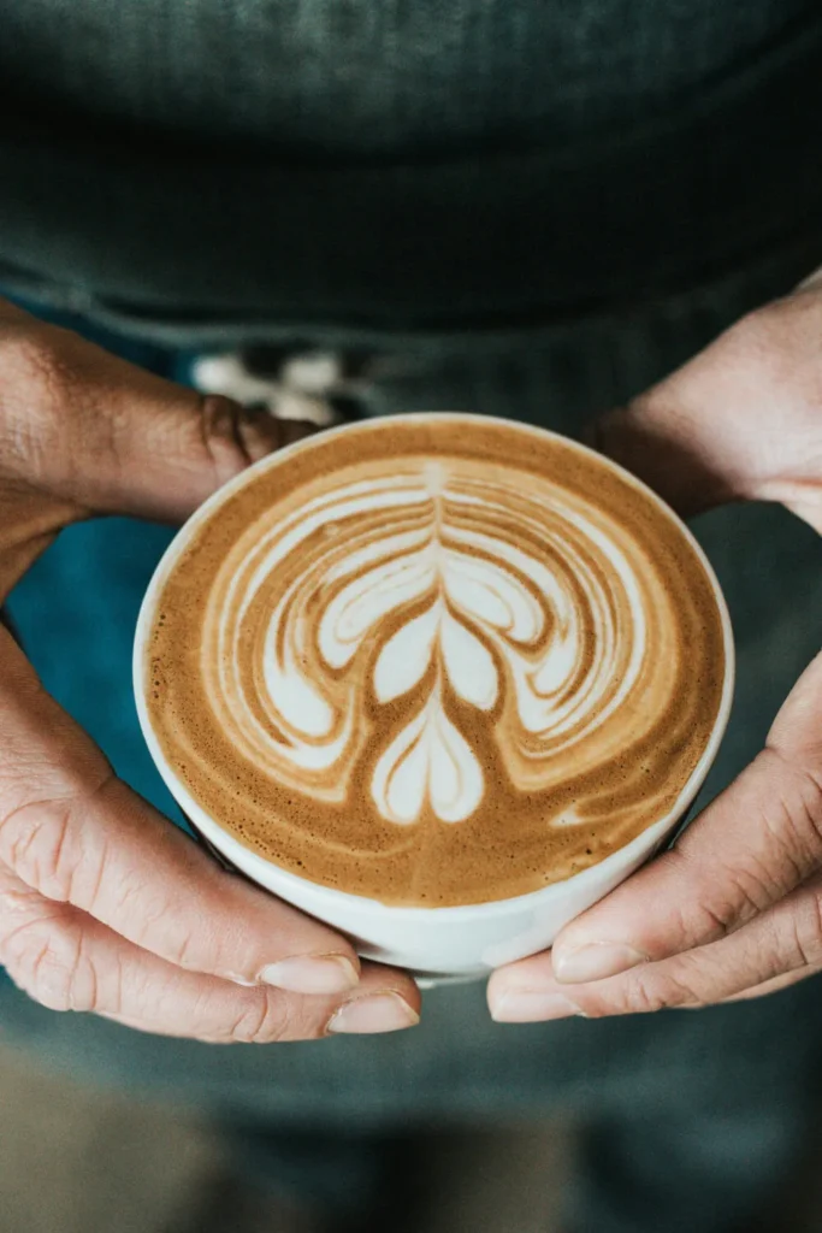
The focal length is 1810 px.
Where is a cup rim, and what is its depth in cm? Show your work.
Pixel: (373, 904)
Edges: (137, 623), (723, 721)
Apparent size = √((723 − 137)² + (721 − 623)²) = 594 px
Physical size ≈ 10.4 cm
Distance from the camera = focal length × physical size ÷ apparent size = 1810 × 10.4 ÷ 594 = 31.7 cm
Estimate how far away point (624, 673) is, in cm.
32.5
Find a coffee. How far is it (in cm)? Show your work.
Pixel: (433, 662)
Edges: (148, 667), (720, 658)
Apparent size = √((720 − 148)² + (667 − 658)²) = 572 px
Physical size ≈ 10.3 cm
Distance from the camera = focal length × physical size ÷ apparent size = 1810 × 10.3 ÷ 572 = 32.6 cm
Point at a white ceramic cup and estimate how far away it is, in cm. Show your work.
Pixel: (430, 930)
Edges: (135, 683), (603, 895)
Apparent size = √((603 − 135)² + (895 − 683)²) = 514 px
Physical size ≈ 8.7 cm
Distance from the camera = focal length × physical size ÷ apparent size = 1810 × 8.7 ÷ 514 = 30.6 cm
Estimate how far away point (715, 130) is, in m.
0.438
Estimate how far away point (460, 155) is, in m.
0.440
